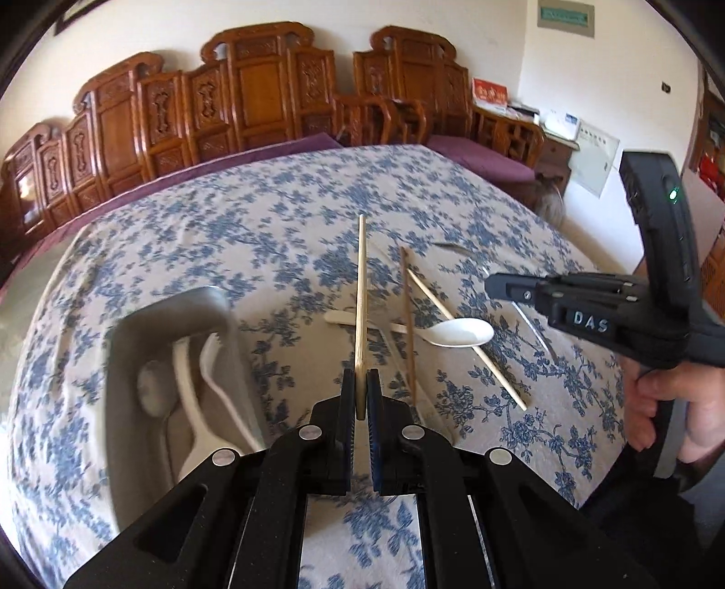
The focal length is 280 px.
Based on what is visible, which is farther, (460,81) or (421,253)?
(460,81)

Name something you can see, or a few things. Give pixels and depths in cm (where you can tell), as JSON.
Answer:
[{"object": "pale bamboo chopstick", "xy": [362, 294]}, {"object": "grey metal tray", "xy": [134, 335], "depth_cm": 19.2}, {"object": "blue-flowered tablecloth", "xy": [270, 217], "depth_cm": 40.2}]

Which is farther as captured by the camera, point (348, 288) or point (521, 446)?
point (348, 288)

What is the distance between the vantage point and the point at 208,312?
227mm

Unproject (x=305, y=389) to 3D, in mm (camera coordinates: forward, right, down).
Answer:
(213, -46, 76)

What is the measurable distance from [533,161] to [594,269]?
1.038m

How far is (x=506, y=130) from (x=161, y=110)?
1.662 metres

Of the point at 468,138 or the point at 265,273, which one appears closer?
the point at 265,273

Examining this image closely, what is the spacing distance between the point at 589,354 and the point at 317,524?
1.056 ft

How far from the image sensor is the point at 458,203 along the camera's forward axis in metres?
0.462

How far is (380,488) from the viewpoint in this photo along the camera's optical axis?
0.066m

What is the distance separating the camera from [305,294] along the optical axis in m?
0.288

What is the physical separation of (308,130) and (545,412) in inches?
53.05

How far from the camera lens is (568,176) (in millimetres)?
1337

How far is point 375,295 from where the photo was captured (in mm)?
290

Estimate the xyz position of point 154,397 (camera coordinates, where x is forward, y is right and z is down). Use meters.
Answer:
(0.177, -0.177, 0.085)

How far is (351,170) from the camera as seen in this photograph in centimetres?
54.8

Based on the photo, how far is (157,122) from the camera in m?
0.818
